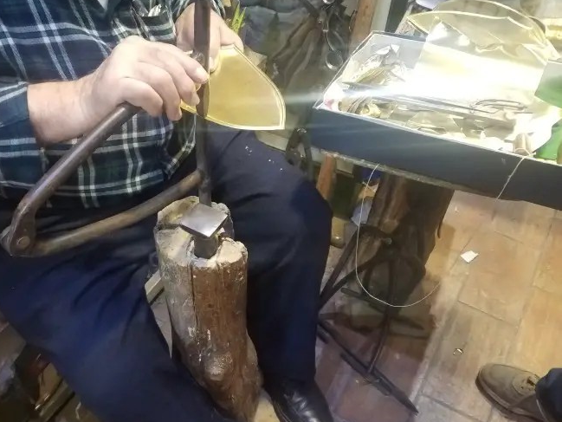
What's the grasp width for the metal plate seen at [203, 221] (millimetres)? Something like 50 millimetres.
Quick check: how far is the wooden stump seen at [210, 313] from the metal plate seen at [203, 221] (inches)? Around 8.3 inches, point to point.
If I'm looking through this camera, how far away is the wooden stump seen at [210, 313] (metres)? I'd estimate 1.370 metres.
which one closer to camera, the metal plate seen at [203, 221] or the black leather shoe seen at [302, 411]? The metal plate is in front.
